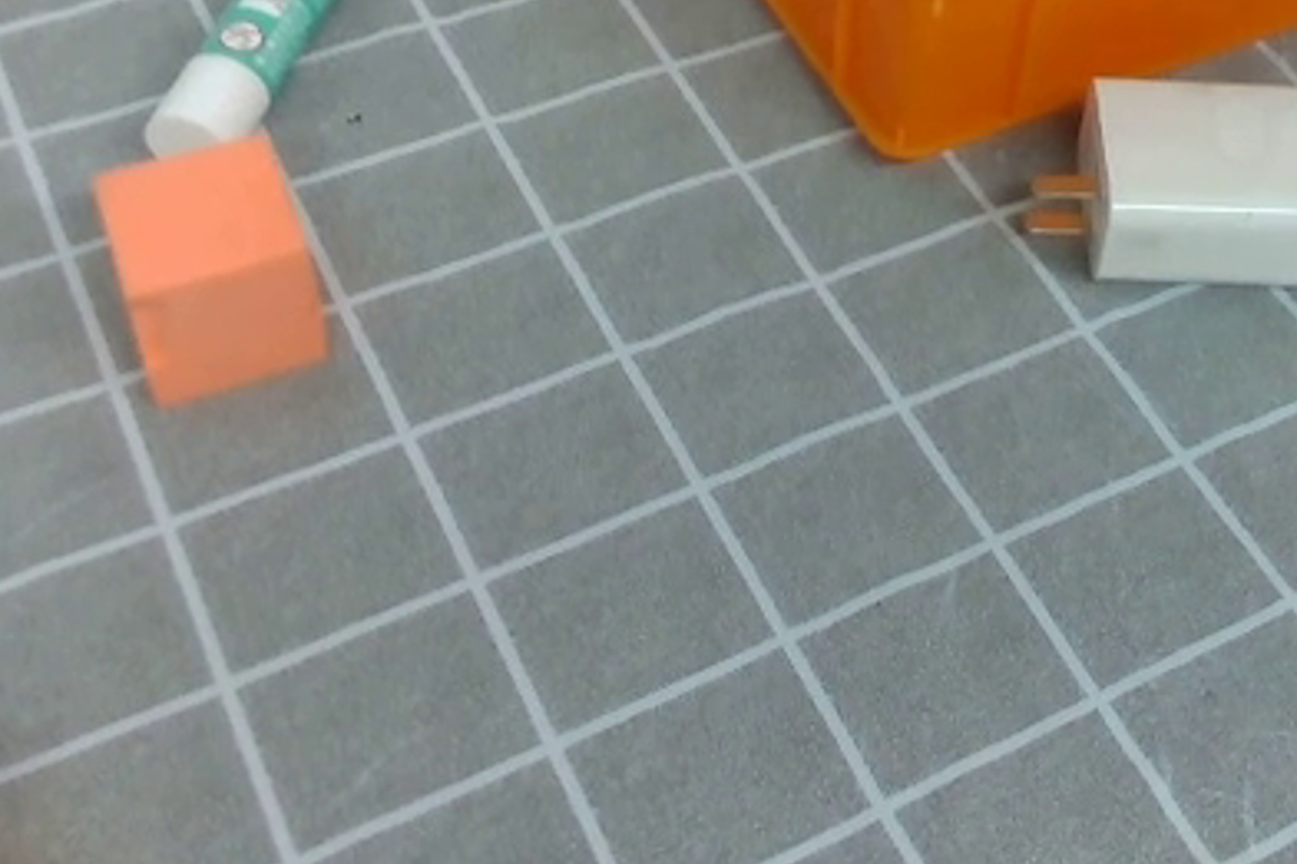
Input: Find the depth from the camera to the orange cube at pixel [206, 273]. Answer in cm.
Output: 41.0
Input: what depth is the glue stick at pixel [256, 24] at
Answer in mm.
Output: 486
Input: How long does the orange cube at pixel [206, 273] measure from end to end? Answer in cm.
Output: 5.1
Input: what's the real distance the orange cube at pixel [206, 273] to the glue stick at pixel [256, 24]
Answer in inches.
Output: 3.8
